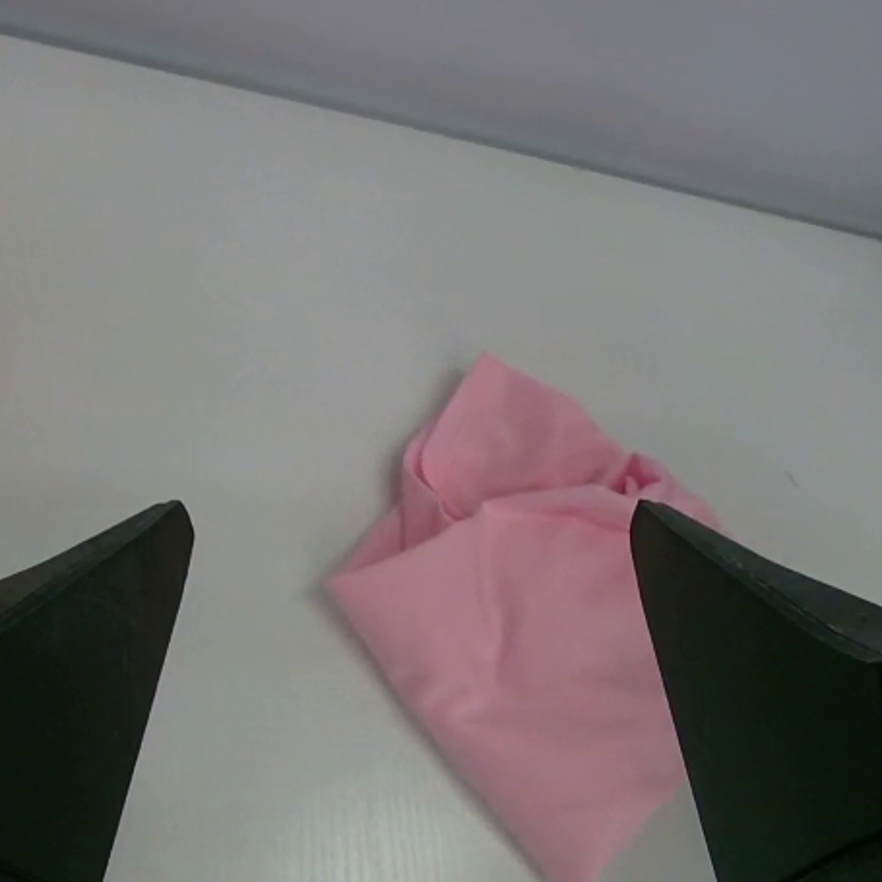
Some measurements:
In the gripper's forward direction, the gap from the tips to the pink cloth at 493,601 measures 8 centimetres.
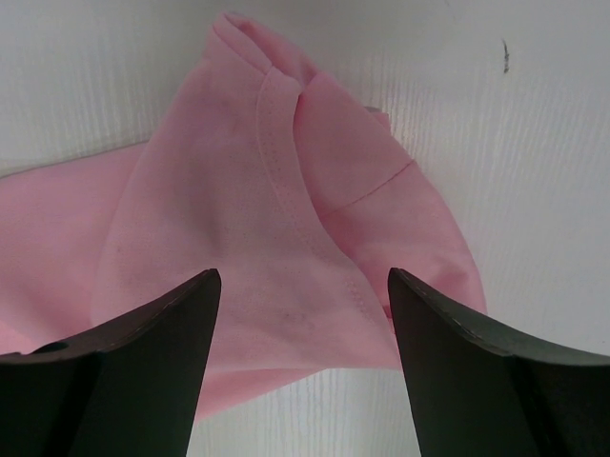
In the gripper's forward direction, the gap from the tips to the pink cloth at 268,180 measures 3 centimetres.
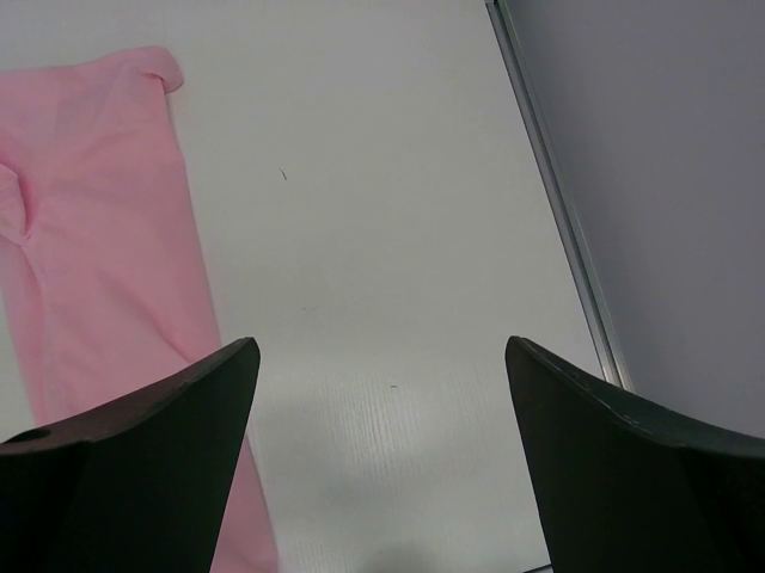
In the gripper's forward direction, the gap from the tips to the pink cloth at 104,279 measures 19 centimetres.
